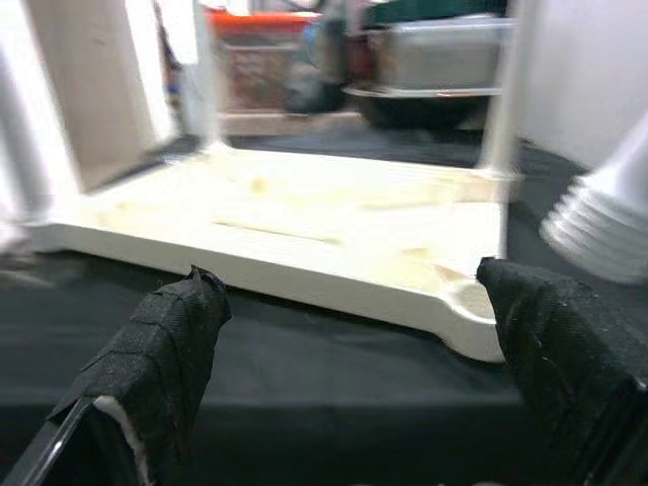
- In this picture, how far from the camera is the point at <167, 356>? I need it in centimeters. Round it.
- roughly 7 centimeters
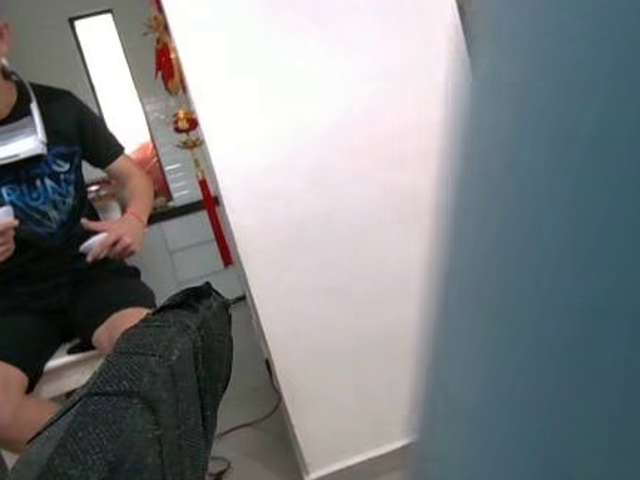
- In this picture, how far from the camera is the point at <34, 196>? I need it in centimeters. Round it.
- roughly 128 centimeters
